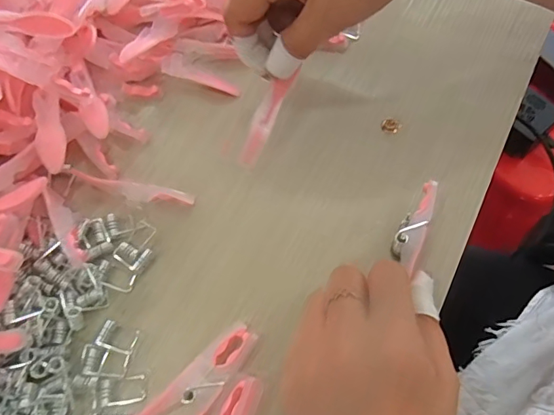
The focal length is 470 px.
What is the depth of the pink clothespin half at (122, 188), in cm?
28.9
